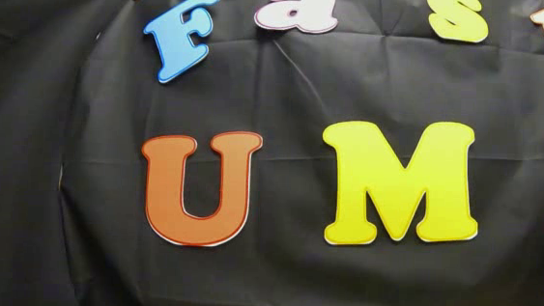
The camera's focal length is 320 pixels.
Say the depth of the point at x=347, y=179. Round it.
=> The point at x=347, y=179 sits about 64 centimeters away.
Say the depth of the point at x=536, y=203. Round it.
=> The point at x=536, y=203 sits about 50 centimeters away.
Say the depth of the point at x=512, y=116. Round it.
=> The point at x=512, y=116 sits about 60 centimeters away.
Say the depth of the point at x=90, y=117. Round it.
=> The point at x=90, y=117 sits about 77 centimeters away.
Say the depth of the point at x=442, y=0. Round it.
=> The point at x=442, y=0 sits about 72 centimeters away.
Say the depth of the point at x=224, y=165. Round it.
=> The point at x=224, y=165 sits about 72 centimeters away.
